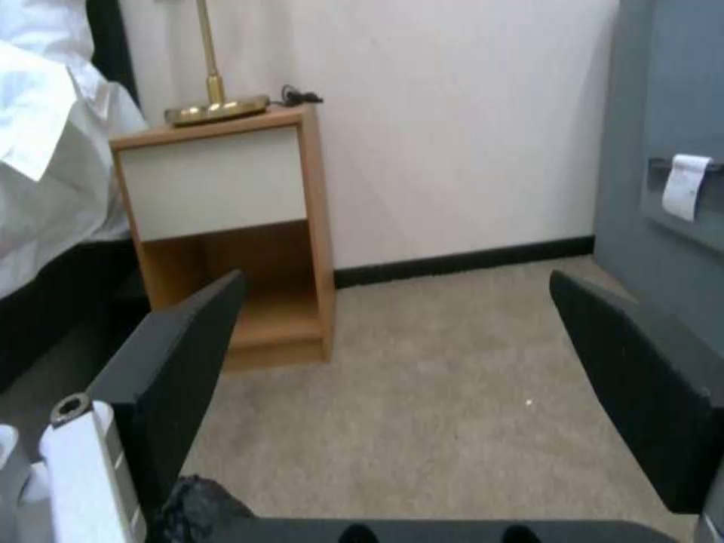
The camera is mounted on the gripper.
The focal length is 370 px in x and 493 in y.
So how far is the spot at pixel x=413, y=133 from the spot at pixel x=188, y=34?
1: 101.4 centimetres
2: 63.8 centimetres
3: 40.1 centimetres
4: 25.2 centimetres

2: 63.8 centimetres

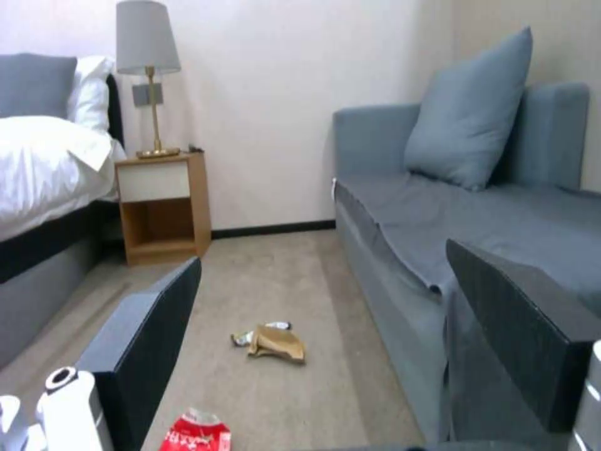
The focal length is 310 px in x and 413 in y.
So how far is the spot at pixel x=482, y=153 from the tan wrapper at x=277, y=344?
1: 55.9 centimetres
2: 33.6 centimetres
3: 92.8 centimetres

3: 92.8 centimetres

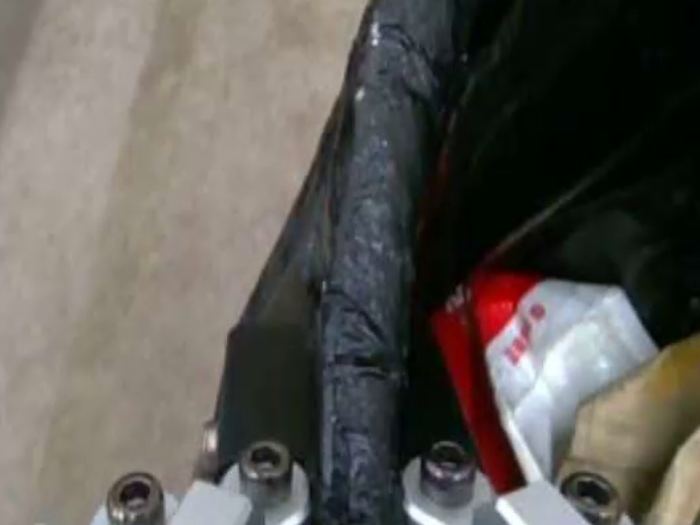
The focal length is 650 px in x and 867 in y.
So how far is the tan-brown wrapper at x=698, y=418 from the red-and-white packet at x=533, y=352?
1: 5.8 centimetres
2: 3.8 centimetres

1: 5.8 centimetres

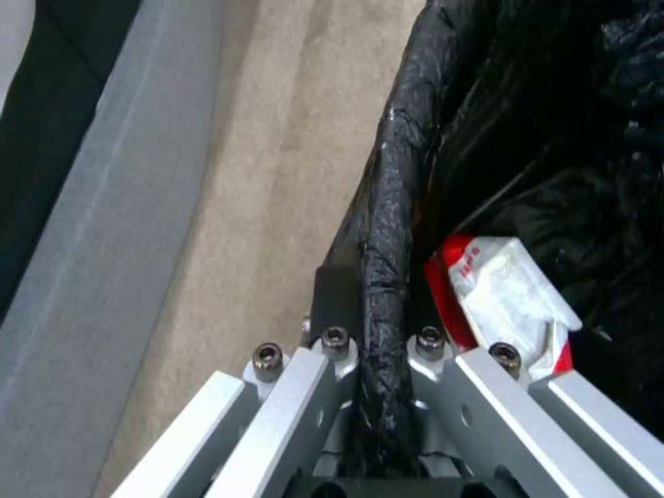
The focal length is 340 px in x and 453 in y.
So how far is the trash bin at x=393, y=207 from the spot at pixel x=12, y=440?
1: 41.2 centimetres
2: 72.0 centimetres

1: 41.2 centimetres

